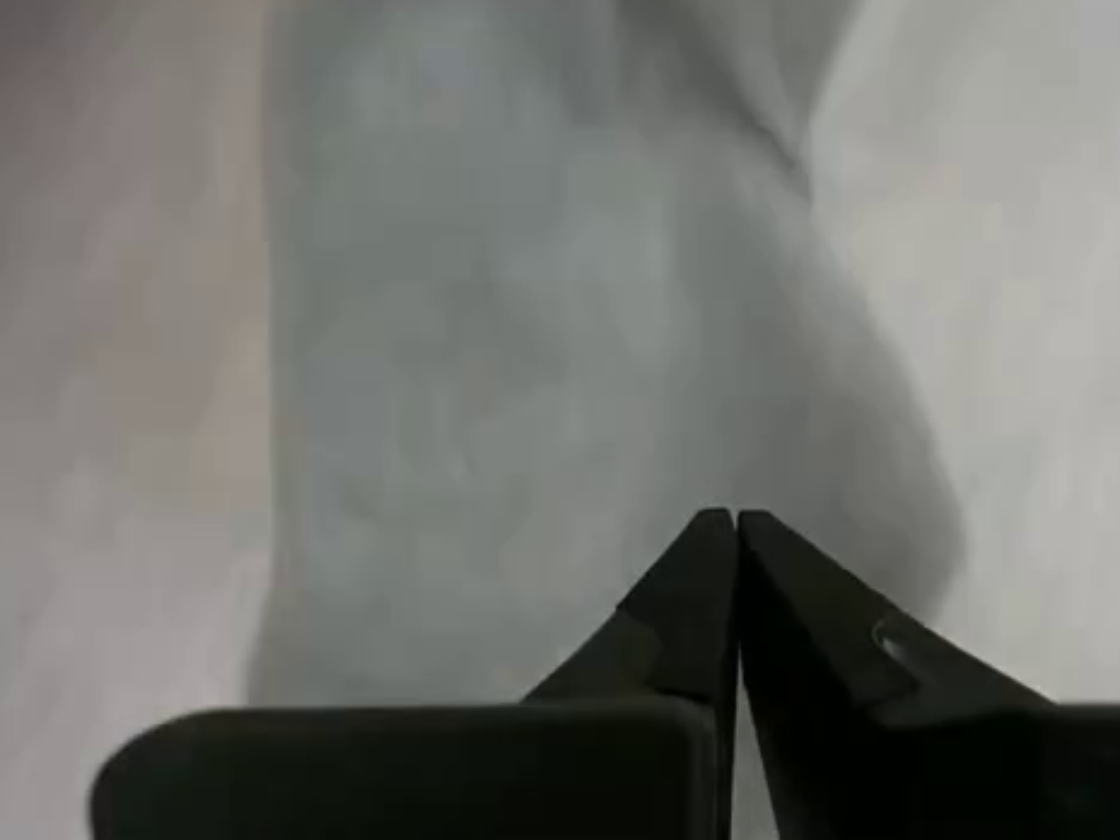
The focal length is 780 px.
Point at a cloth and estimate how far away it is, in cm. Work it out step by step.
Position in the image: (558, 334)
Endpoints: (273, 337), (879, 337)
Size in pixels = 879 − 273 = 606 px
True size ≈ 14.1 cm
Distance from the camera = focal length × true size / size in pixels = 780 × 14.1 / 606 = 18.1 cm
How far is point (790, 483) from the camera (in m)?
0.17
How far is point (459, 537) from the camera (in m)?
0.17
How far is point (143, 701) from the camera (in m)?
0.15
